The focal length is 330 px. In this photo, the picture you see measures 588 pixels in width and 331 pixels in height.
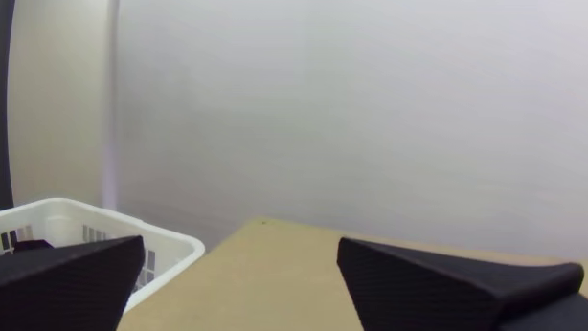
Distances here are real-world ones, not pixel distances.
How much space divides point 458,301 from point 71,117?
3.008 feet

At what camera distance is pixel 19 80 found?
75.7cm

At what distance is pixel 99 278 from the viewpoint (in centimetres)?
6.8

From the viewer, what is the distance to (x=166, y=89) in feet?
2.183

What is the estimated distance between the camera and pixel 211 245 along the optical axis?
0.715 m

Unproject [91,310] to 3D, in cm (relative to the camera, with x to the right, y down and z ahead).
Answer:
(-4.7, 3.6, 6.3)

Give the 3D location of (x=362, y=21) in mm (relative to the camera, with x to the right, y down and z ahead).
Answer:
(134, -262, 560)

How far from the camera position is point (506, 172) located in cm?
55.0

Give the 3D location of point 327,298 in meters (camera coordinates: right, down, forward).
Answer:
(0.043, 0.154, 0.361)

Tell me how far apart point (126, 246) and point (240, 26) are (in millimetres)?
605

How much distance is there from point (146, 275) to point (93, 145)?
15.65 inches

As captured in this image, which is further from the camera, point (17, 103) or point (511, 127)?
point (17, 103)

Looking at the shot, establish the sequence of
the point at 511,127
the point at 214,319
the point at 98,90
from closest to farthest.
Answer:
the point at 214,319, the point at 511,127, the point at 98,90

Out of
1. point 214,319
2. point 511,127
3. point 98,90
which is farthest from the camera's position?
point 98,90

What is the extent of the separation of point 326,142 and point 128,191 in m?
0.491

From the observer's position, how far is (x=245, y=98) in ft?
2.078

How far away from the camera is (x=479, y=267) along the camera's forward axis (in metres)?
0.063

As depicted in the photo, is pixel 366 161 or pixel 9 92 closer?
pixel 366 161

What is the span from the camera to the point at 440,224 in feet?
1.951

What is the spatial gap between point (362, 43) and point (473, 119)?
25.1 centimetres

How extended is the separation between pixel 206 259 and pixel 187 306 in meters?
0.111

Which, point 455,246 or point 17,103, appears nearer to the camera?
point 455,246

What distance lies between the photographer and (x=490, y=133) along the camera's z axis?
0.548 m
